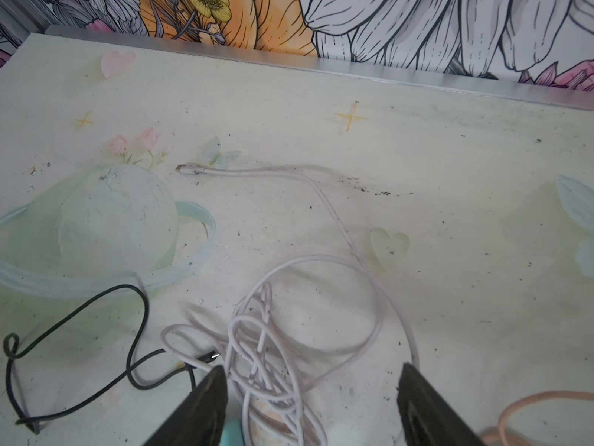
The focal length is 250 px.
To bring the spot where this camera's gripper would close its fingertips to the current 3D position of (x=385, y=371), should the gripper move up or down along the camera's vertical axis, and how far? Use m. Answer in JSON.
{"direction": "down", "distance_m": 0.049}

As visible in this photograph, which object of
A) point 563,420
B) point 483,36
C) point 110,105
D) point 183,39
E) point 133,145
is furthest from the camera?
point 183,39

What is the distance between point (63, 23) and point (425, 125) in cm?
59.6

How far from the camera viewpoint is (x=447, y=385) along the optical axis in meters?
0.167

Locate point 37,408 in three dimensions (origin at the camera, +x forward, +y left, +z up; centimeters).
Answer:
(21.7, 21.6, -14.5)

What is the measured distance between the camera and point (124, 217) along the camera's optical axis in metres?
0.271

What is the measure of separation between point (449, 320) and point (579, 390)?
87mm

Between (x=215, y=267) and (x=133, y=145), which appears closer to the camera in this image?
(x=215, y=267)

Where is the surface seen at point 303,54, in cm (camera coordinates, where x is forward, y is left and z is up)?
(33.8, -1.0, 20.7)

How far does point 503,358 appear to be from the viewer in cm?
16.7

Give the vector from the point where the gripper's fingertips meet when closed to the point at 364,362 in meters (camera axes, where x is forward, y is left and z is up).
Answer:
(0.090, -0.045, -0.044)

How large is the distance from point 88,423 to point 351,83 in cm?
38.0

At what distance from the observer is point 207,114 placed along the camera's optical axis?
0.303 metres

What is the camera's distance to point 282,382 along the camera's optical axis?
16.4cm

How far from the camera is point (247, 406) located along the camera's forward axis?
184mm

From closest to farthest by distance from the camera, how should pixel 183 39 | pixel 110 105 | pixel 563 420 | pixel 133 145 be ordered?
pixel 563 420 → pixel 133 145 → pixel 110 105 → pixel 183 39

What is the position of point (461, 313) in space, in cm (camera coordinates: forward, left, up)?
(18.2, -12.7, -6.5)

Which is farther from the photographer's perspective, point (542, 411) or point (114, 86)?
point (114, 86)

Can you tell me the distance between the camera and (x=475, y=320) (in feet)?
0.585

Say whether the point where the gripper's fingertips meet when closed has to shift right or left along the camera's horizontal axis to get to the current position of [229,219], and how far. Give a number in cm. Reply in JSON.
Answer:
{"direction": "left", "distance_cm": 7.2}

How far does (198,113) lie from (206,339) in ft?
0.767

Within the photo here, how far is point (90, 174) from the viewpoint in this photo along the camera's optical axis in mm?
301

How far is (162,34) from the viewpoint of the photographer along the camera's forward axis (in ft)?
1.300

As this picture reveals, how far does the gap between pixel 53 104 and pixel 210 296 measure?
34.8 cm

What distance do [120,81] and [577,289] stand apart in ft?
1.725

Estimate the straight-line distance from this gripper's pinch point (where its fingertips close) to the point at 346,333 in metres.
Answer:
0.108

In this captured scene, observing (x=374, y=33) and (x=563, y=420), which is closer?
(x=563, y=420)
